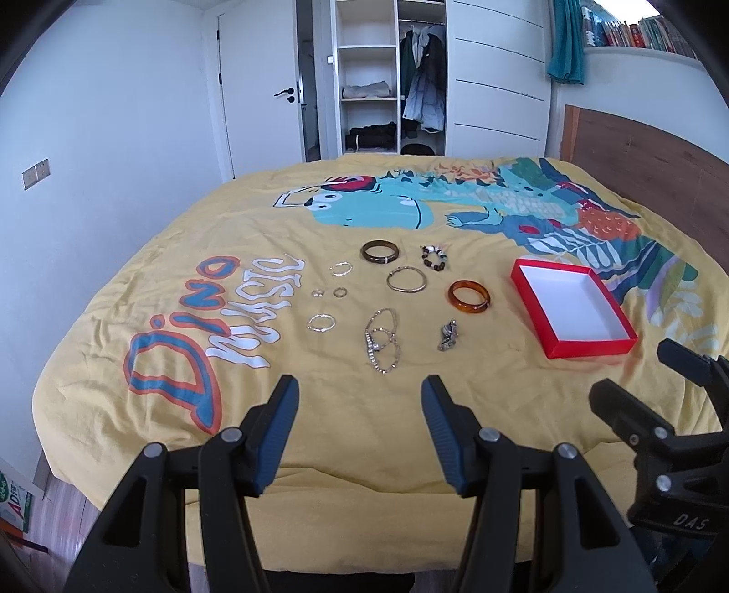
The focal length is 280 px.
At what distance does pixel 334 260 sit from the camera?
1.767ft

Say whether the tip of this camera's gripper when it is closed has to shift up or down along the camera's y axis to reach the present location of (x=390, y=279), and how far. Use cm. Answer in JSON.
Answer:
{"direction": "up", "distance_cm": 8.4}

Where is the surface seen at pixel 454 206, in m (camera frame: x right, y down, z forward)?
(0.268, -0.289, 0.736)

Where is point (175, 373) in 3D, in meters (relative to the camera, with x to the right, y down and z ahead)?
(-0.257, 0.090, 0.318)

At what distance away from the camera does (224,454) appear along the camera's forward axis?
6.4 cm

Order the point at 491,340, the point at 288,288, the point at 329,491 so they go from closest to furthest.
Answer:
the point at 329,491 → the point at 491,340 → the point at 288,288

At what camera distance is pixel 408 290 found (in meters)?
0.461

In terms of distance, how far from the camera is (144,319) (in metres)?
0.413

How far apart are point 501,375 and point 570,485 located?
0.994 ft

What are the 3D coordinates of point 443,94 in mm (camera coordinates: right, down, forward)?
(492, -1284, 1271)

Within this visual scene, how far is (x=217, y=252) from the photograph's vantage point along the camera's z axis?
0.582m

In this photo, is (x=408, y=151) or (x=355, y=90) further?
(x=408, y=151)

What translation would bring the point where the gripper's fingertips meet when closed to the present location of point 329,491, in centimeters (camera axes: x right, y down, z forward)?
(-2.7, 12.2, 7.3)

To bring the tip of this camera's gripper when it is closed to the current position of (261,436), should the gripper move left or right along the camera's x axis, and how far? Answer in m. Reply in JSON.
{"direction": "left", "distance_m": 0.030}

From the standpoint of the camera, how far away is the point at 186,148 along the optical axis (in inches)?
61.27

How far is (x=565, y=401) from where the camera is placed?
27.4 centimetres

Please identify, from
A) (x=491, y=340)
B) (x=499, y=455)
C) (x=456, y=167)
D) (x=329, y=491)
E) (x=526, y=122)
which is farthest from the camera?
(x=526, y=122)

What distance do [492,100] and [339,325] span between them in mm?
1742

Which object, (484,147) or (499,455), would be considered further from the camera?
(484,147)

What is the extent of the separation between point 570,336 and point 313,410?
0.407 m

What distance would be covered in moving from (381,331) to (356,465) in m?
0.192

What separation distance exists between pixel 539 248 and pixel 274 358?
608 millimetres

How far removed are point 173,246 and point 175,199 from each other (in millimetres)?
1361

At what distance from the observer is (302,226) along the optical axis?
654mm

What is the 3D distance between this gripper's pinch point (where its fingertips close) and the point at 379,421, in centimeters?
17.4

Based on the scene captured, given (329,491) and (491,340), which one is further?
(491,340)

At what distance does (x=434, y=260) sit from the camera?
0.526 metres
